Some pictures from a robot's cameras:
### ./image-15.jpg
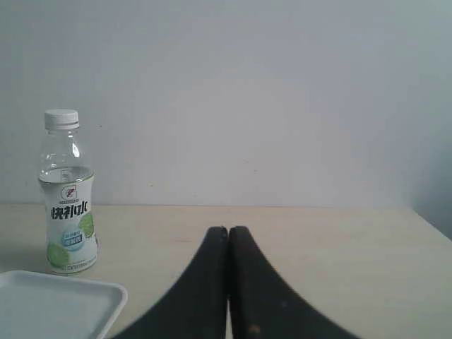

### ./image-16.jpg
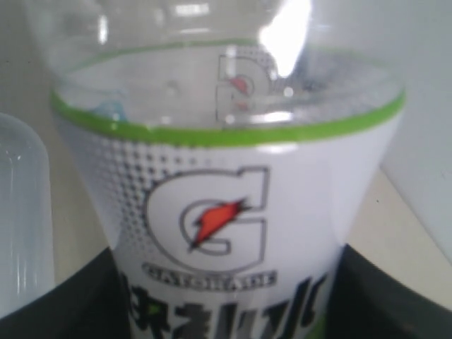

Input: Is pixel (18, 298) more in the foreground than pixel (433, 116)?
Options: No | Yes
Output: Yes
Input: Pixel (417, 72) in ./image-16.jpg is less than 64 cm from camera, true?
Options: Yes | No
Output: Yes
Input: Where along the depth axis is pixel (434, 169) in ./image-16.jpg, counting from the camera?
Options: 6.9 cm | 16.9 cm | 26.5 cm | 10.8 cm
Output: 26.5 cm
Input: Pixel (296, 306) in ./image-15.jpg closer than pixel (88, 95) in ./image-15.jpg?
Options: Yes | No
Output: Yes
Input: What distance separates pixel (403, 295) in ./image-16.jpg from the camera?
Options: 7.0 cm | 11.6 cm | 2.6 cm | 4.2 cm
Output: 7.0 cm
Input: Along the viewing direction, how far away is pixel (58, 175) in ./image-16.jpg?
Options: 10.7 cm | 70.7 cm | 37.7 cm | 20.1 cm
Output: 20.1 cm
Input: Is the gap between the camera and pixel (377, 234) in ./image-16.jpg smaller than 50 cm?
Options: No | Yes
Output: Yes
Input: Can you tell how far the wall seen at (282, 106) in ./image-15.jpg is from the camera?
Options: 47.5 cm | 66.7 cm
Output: 66.7 cm
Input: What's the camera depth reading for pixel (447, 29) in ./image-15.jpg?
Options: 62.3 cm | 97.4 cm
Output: 62.3 cm
